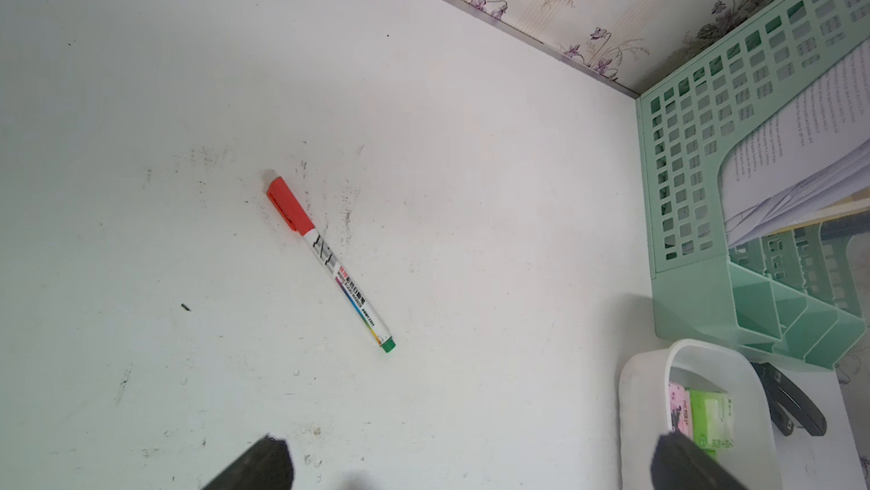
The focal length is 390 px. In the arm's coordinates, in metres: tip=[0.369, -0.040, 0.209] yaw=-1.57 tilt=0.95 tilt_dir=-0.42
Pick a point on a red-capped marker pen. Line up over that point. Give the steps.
Red-capped marker pen: pixel (327, 263)
Where the gripper would land: (326, 414)
Error right in the picture ≈ -0.013 m
Error up in the picture ≈ 0.095 m
Picture right, in the arm's axes = (cos(yaw), sin(yaw)) = (cos(-1.57), sin(-1.57)) = (0.001, -1.000)
Picture up, in the arm's axes = (-sin(yaw), cos(yaw)) = (1.000, 0.001)
Move = error right × picture right + error up × picture up = -0.013 × (0.001, -1.000) + 0.095 × (1.000, 0.001) = (0.095, 0.013) m
Target = tip + move = (0.369, -0.040) + (0.095, 0.013) = (0.464, -0.027) m
Distance to move = √(0.095² + 0.013²) = 0.096 m
Lined up before the move (within 0.02 m)? 0.096 ≥ 0.02, so no
